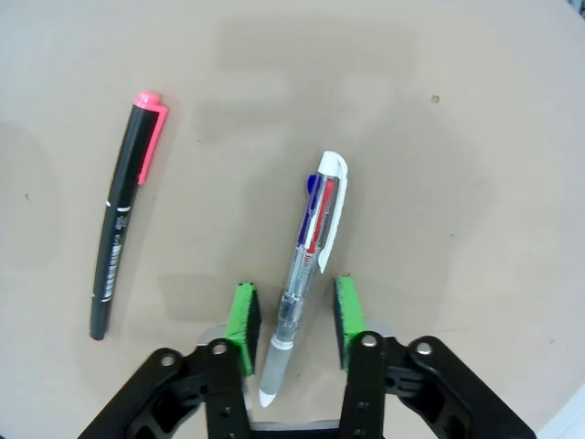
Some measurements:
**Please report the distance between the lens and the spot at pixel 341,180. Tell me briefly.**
Roughly 129 mm from the viewpoint.

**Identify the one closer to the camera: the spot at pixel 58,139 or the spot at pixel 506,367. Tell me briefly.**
That's the spot at pixel 58,139.

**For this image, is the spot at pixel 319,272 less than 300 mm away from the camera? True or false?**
true

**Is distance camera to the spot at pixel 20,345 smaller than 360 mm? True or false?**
true

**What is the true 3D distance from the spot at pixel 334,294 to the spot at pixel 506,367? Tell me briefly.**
My estimate is 149 mm.

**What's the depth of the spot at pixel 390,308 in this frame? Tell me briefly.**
I'd say 157 mm.

